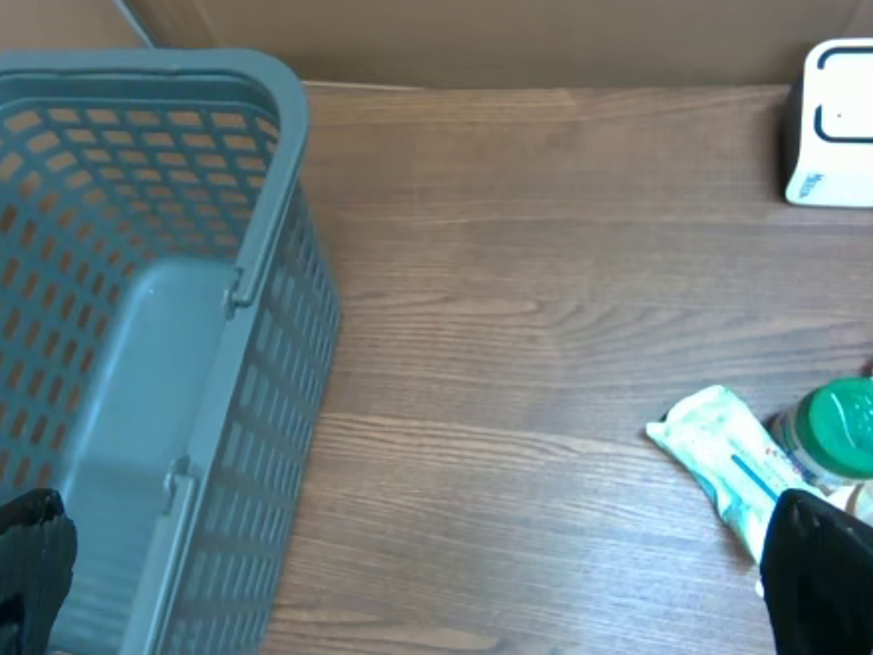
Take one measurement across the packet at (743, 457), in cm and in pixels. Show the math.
Actual span ≈ 6.5 cm
Opposite edges: (704, 491), (770, 436)
Span in the image = √((770 - 704)² + (491 - 436)²) = 86 px
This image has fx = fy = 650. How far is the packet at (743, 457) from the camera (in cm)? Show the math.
Depth = focal length × actual span / span in the image = 650 × 6.5 / 86 = 49.1 cm
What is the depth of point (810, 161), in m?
0.542
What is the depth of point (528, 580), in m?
0.506
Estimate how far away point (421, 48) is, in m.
0.718
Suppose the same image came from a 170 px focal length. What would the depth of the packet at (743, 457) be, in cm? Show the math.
Depth = focal length × actual span / span in the image = 170 × 6.5 / 86 = 12.8 cm
